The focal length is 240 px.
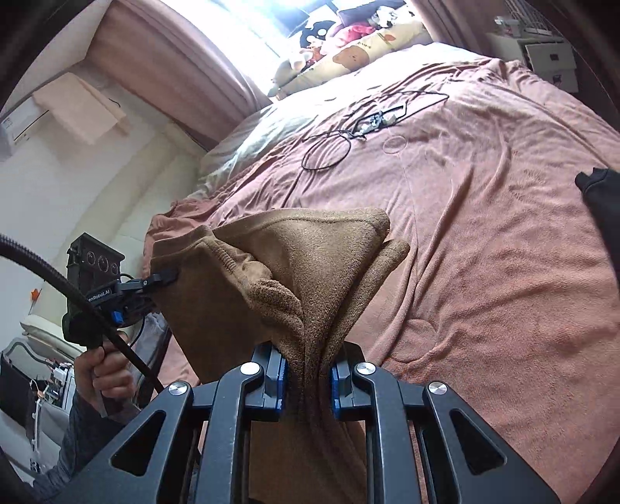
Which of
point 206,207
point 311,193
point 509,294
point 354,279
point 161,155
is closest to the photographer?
point 354,279

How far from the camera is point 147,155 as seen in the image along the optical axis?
1291 mm

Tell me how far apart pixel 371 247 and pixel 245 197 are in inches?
27.02

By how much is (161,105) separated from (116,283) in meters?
1.749

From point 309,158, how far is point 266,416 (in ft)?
2.057

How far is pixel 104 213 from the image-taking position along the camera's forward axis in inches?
39.77

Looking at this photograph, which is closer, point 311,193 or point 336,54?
point 311,193

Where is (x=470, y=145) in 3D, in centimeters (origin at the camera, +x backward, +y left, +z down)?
(-27.6, -24.5, -17.5)

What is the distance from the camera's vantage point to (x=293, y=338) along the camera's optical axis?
0.310ft

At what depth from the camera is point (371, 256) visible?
10.3 centimetres

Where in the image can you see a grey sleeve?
(73, 438)

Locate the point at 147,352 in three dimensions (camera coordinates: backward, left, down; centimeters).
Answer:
(-51.2, 43.4, 24.5)

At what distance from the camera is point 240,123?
4.504 ft

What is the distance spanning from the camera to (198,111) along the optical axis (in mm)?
1295

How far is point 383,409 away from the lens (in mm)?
57

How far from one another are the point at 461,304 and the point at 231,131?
171.3 centimetres

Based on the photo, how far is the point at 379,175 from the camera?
0.384 metres

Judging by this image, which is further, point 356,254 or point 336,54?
point 336,54
